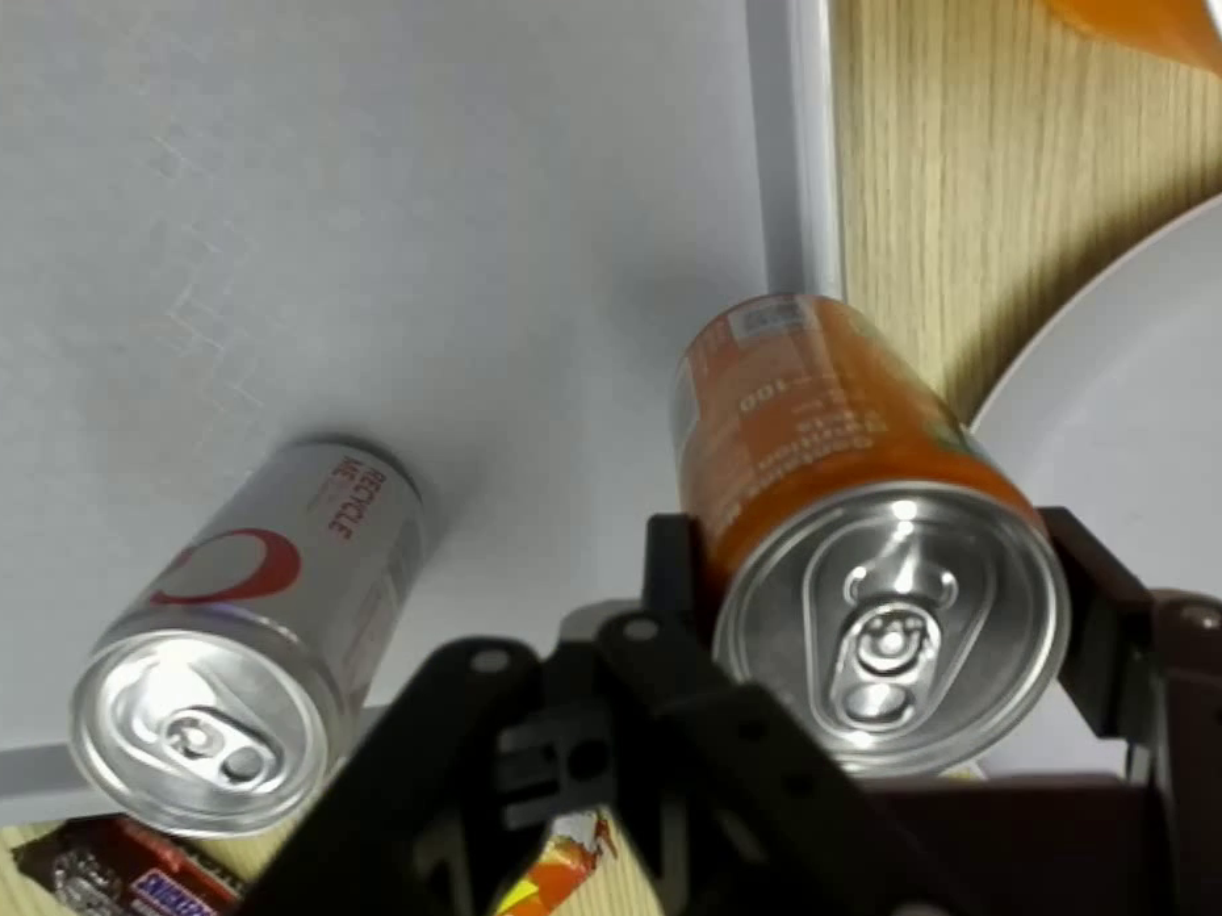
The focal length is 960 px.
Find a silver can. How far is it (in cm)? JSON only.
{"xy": [234, 661], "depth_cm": 20.1}
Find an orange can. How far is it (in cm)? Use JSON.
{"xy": [882, 573], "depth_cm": 14.2}
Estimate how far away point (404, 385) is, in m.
0.285
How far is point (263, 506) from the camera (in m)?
0.246
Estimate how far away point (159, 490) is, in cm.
29.5
